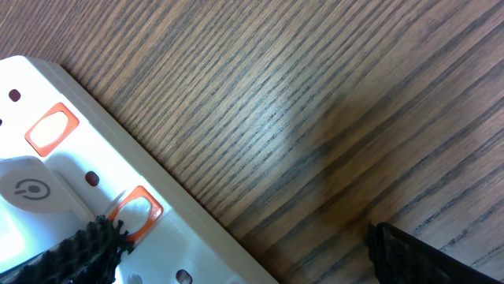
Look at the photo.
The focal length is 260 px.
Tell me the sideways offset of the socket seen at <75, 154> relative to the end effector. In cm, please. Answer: 7.5 cm left to line up with the socket seen at <75, 154>.
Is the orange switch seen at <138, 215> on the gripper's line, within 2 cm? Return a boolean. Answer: false
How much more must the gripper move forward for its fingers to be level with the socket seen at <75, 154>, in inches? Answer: 1.0 in along the approach axis.
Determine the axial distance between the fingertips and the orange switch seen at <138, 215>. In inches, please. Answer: Estimated 0.4 in.
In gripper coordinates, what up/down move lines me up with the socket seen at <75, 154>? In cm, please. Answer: The up/down move of the end effector in its own frame that lines it up with the socket seen at <75, 154> is 2.1 cm up.
